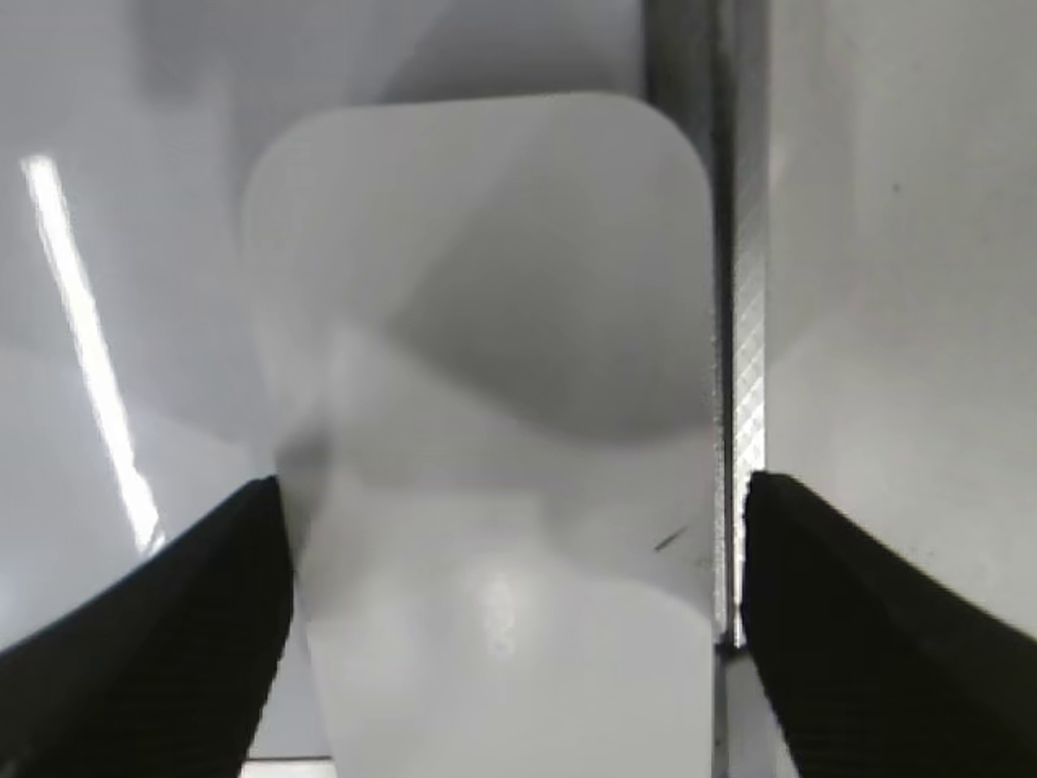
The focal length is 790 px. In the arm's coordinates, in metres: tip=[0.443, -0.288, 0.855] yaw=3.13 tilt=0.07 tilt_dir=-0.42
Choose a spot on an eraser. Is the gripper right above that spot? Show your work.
Eraser: pixel (488, 407)
Spot straight below the gripper: (514, 526)
Offset right in the picture ≈ -0.003 m
Offset up in the picture ≈ 0.024 m
Picture right, in the arm's axes = (cos(yaw), sin(yaw)) = (cos(3.13), sin(3.13)) = (-1.000, 0.012)
Picture up, in the arm's axes = (-sin(yaw), cos(yaw)) = (-0.012, -1.000)
Move = offset right * picture right + offset up * picture up = -0.003 * (-1.000, 0.012) + 0.024 * (-0.012, -1.000) = (0.003, -0.024) m
New position = tip + move = (0.443, -0.288) + (0.003, -0.024) = (0.446, -0.312) m
Distance to move = sqrt(0.003^2 + (-0.024)^2) = 0.024 m
Lined up (within 0.02 m)? 0.024 >= 0.02, so no
